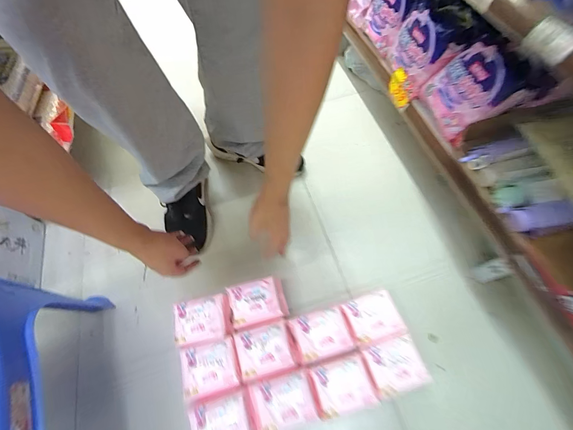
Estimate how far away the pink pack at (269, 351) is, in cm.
52.7
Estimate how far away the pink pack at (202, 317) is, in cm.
56.3
